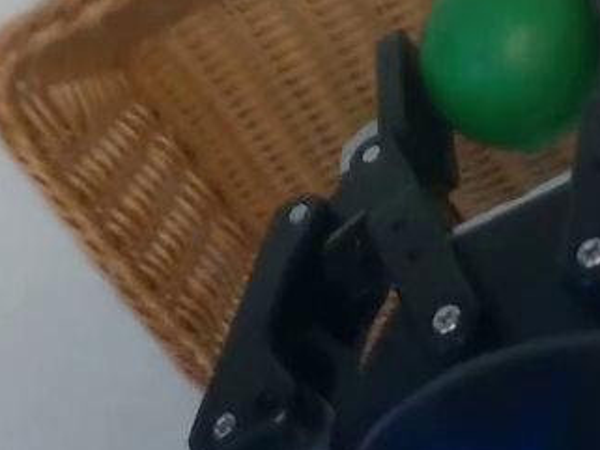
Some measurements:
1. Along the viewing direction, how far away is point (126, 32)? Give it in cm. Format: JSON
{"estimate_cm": 41.5}
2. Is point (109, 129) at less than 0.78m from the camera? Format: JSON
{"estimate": true}
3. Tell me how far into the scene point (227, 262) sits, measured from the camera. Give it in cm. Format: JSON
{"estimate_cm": 47.2}
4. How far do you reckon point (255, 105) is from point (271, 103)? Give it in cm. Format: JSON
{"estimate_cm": 0.7}
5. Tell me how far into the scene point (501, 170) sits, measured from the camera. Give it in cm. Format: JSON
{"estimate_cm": 42.8}
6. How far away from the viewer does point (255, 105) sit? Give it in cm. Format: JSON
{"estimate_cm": 44.4}
